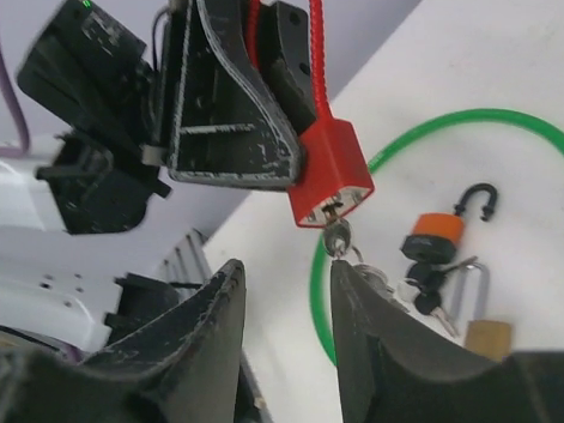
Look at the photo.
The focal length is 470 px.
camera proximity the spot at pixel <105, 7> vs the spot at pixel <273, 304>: The spot at pixel <273, 304>
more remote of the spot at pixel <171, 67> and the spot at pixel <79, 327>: The spot at pixel <79, 327>
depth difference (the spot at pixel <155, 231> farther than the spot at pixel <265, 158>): 60.3 cm
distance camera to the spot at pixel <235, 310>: 11.4 cm
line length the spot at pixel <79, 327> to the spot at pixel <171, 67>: 29.5 cm
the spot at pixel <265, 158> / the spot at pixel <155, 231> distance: 64.0 cm
